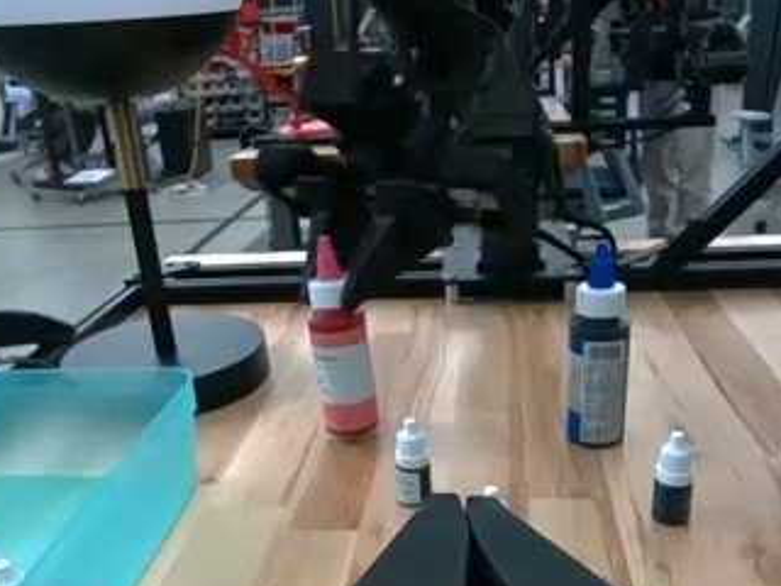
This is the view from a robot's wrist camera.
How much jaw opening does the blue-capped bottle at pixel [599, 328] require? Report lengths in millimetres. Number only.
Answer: 33
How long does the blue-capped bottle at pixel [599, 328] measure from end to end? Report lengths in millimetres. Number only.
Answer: 119
